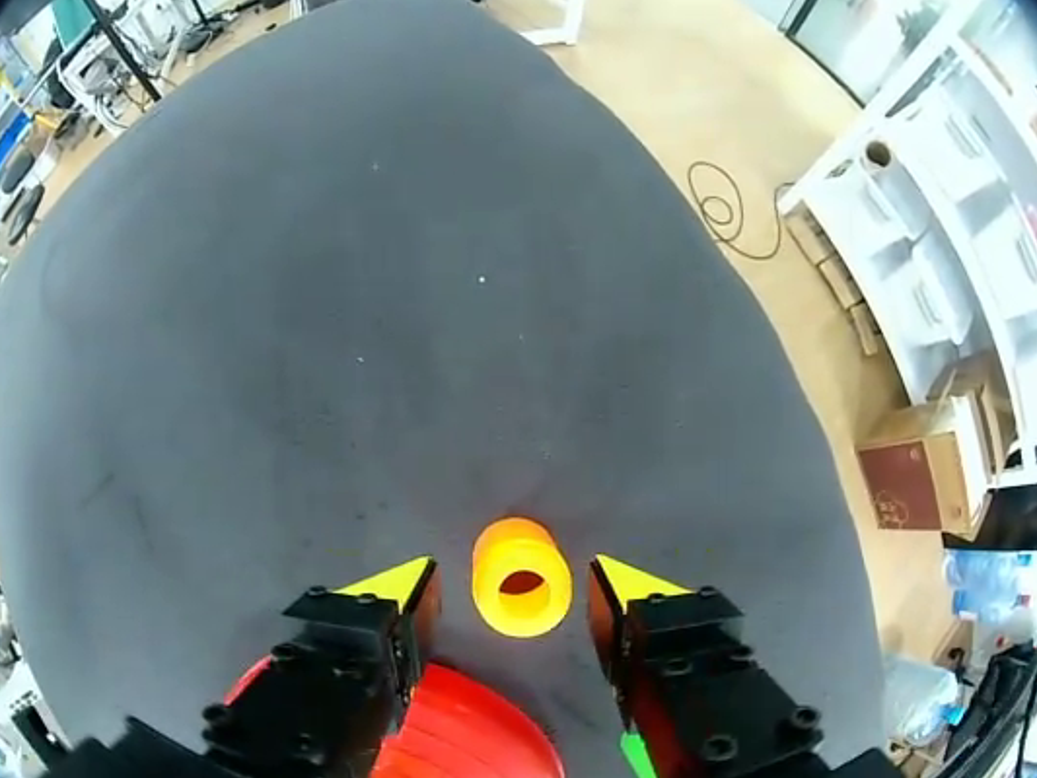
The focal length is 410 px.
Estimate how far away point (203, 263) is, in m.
0.160
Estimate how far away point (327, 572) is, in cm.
14.5
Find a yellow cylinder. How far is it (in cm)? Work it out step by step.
Location: (522, 582)
Edges: (473, 577), (569, 577)
Apparent size = 569 − 473 = 96 px
Physical size ≈ 2.9 cm
Distance from the camera = focal length × physical size ÷ apparent size = 410 × 2.9 ÷ 96 = 12.4 cm
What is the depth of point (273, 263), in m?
0.162
